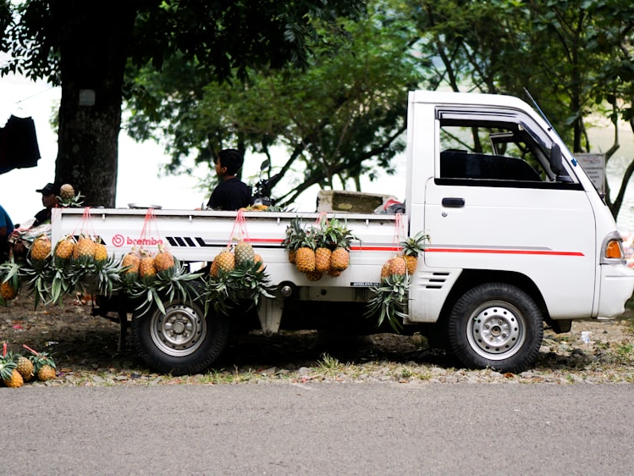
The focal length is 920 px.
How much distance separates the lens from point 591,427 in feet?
19.8

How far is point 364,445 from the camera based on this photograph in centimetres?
559

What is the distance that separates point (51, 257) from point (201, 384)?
1.64 meters

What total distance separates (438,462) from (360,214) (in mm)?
2985

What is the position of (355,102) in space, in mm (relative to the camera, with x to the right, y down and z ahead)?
(1078, -3820, 25875)

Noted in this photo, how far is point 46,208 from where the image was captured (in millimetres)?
10951

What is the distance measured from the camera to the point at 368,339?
10.2 meters

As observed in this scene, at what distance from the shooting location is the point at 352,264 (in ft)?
25.7

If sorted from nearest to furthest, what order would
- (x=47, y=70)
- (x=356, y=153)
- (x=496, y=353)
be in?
(x=496, y=353)
(x=47, y=70)
(x=356, y=153)

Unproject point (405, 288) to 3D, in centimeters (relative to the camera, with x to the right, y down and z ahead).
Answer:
(75, 43, 773)

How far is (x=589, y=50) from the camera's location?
16.2 m

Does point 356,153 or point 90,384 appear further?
point 356,153

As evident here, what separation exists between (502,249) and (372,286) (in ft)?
3.85

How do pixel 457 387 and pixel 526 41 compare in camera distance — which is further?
pixel 526 41

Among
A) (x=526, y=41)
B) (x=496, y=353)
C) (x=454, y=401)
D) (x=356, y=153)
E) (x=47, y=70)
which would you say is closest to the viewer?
(x=454, y=401)

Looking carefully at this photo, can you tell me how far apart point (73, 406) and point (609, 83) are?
12.4m

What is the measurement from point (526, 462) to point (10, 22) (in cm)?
1211

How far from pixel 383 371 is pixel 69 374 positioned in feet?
9.04

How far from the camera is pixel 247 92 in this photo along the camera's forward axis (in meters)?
25.6

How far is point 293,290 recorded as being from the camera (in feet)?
26.1

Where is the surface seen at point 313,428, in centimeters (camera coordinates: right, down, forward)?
(-2, 125, 600)

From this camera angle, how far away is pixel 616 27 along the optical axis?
1594 centimetres

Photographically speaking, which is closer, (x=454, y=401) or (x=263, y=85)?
(x=454, y=401)
